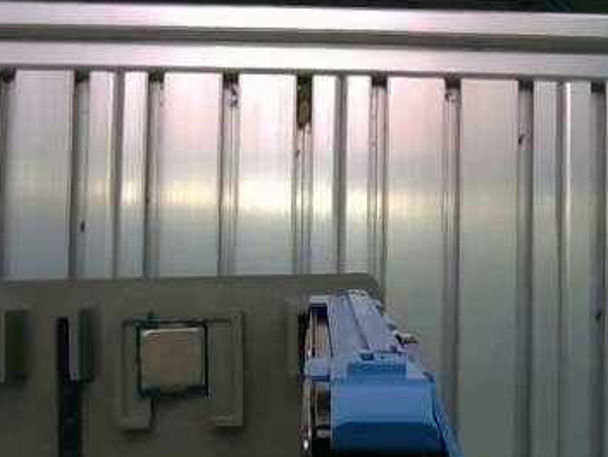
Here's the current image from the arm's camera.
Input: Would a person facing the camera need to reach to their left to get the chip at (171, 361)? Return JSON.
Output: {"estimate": "no"}
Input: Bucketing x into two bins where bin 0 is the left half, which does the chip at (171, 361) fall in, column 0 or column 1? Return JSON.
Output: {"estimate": "column 0"}
